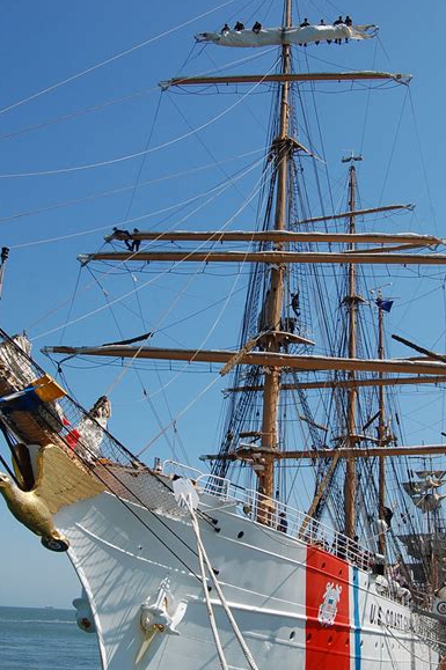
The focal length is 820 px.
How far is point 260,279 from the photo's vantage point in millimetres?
26743

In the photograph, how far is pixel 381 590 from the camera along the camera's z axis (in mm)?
23723

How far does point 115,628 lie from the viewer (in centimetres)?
1400

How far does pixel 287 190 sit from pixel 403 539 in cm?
2446

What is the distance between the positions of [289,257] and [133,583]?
37.3 ft

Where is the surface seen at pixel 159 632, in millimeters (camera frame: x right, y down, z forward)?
(-1104, 5166, 14248)

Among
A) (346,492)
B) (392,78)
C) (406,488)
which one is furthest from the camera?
(406,488)

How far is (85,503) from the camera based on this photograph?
14.0 meters

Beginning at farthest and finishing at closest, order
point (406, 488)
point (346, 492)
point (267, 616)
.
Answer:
point (406, 488)
point (346, 492)
point (267, 616)

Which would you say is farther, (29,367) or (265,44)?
(265,44)

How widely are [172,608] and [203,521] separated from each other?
5.43 ft

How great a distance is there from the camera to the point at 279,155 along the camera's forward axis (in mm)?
25676

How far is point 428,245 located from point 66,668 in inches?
1038

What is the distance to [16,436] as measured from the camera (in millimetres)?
13506

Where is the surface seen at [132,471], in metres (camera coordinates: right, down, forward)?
(-1.59, 2.41, 14.49)

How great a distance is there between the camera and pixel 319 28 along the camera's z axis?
87.5ft

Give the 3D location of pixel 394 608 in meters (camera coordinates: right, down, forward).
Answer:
(5.29, 8.43, 25.16)

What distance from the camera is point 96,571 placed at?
14.0 meters

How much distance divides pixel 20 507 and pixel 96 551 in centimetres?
179

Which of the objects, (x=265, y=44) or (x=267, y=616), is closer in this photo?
(x=267, y=616)

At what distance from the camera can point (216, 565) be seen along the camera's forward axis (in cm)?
1538

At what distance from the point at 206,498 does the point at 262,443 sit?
5265 mm
